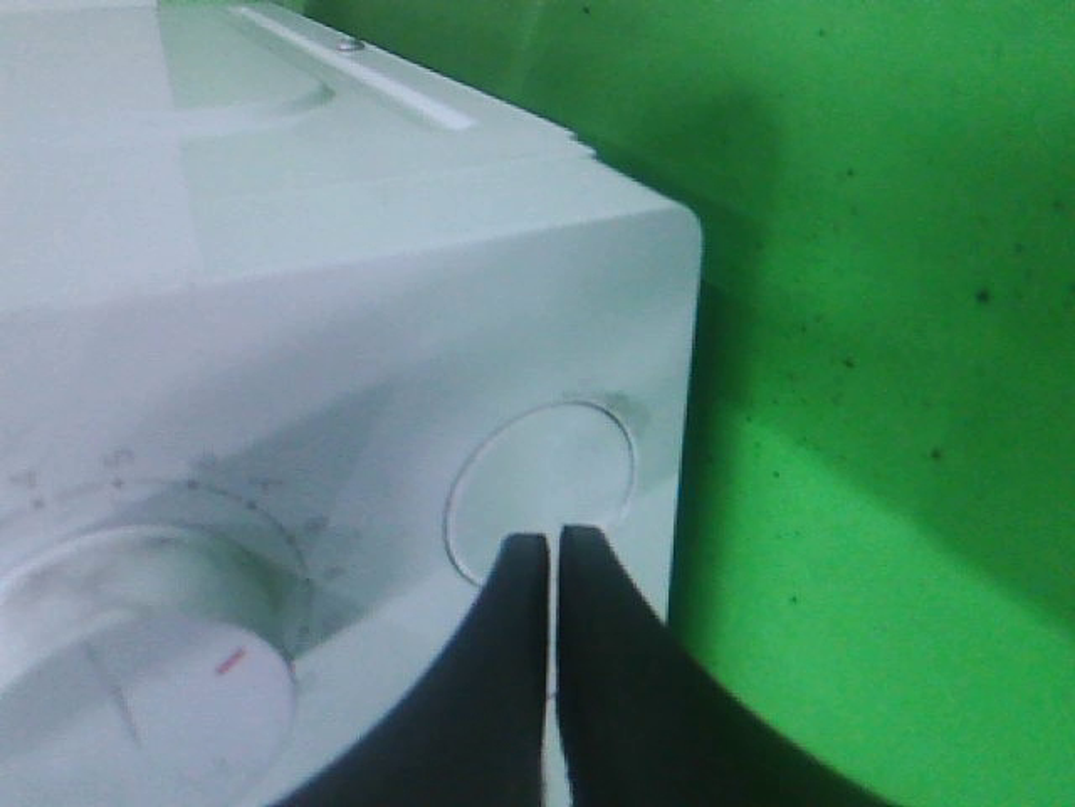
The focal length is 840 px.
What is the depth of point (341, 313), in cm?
10.8
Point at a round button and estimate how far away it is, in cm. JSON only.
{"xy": [543, 469], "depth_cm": 13.3}
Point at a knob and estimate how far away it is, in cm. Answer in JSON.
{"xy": [135, 664], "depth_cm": 9.5}
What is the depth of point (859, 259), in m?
0.125
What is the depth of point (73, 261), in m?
0.103
